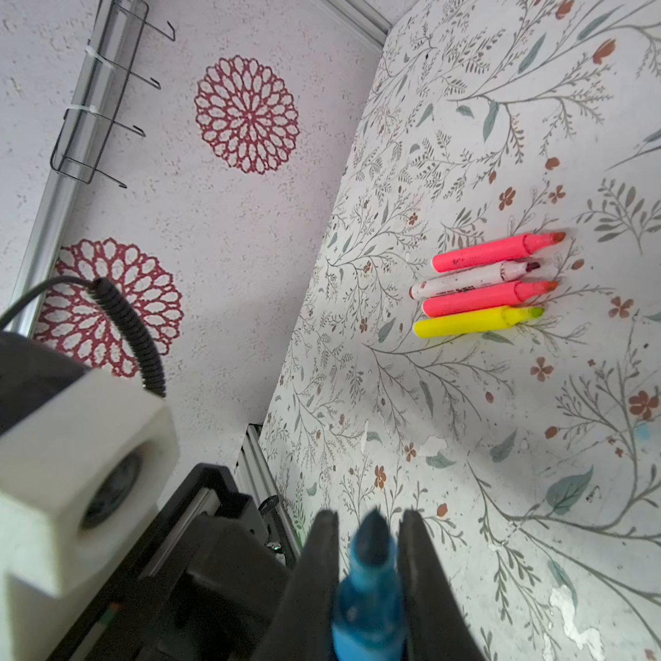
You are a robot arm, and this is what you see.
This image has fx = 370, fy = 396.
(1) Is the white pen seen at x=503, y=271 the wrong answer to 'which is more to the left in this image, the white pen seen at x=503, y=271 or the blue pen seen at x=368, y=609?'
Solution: yes
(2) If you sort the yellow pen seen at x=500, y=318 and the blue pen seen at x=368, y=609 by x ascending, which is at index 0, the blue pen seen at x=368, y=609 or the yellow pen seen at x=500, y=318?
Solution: the blue pen
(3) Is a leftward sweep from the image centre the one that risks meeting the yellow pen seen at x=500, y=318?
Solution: no
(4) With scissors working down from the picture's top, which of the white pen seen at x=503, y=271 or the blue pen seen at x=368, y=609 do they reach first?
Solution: the white pen
